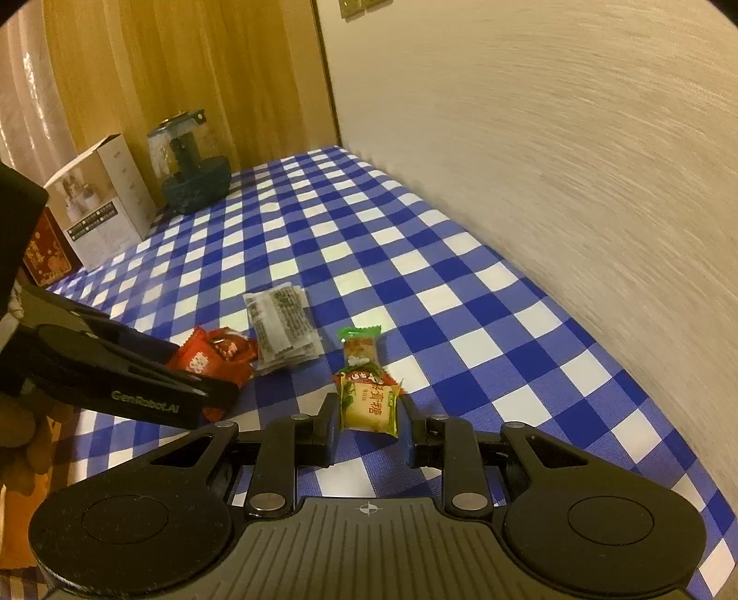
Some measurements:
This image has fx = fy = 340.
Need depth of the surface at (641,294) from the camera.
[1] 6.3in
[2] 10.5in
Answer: [1] 6.3in
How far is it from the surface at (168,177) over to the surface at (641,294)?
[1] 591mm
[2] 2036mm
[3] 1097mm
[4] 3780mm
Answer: [1] 591mm
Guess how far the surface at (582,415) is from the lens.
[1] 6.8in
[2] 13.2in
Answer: [1] 6.8in
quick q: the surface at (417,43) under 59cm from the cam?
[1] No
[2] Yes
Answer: [2] Yes
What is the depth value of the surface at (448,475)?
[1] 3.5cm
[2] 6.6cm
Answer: [2] 6.6cm
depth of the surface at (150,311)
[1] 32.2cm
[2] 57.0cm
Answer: [1] 32.2cm
